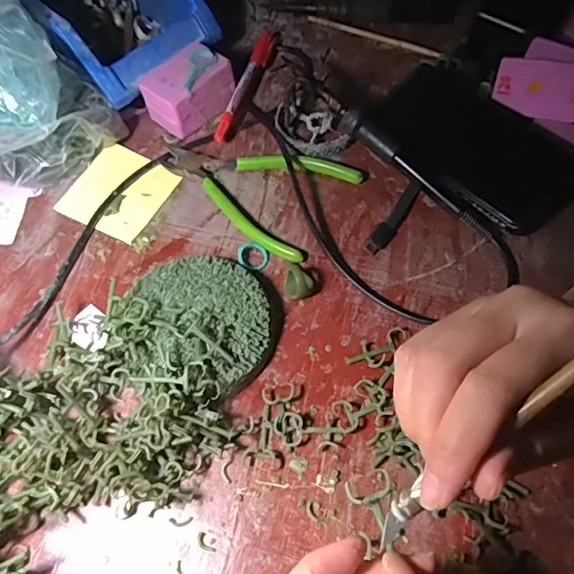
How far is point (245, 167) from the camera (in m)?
0.395
